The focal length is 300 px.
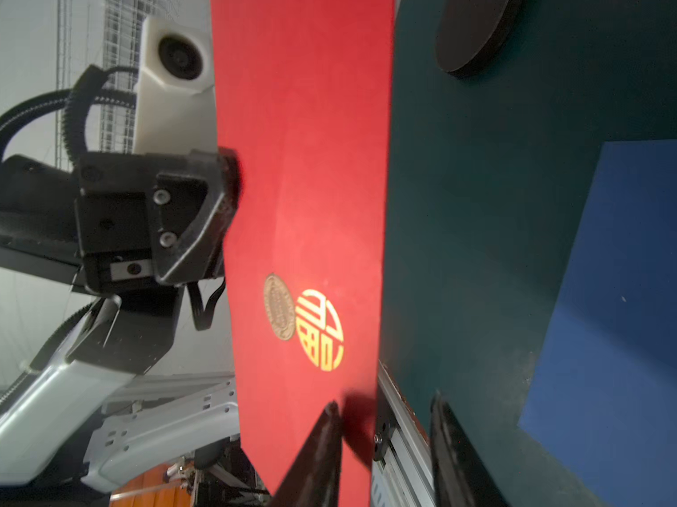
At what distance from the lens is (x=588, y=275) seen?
19.2 centimetres

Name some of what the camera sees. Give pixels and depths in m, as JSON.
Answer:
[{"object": "envelope", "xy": [305, 174], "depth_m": 0.103}]

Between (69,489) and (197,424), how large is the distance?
109mm

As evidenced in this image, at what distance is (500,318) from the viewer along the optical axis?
0.254 m

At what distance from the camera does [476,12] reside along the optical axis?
302mm

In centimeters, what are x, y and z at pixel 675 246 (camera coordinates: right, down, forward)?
(19.9, -0.4, 15.1)

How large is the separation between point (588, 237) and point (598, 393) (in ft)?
0.329

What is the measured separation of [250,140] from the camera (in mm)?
128

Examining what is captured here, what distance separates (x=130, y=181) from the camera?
0.556ft

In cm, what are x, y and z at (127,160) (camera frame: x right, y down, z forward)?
(-10.7, -4.5, 16.9)

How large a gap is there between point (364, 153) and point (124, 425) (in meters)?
0.422

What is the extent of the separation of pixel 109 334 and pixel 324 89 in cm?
23.4

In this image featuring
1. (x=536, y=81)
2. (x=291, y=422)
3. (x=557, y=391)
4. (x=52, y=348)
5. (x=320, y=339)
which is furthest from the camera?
(x=52, y=348)

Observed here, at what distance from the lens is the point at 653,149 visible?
6.49 inches

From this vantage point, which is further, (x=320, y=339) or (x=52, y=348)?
(x=52, y=348)

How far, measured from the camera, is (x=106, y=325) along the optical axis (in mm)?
236

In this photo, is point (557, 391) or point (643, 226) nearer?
point (643, 226)

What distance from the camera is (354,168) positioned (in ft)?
0.277
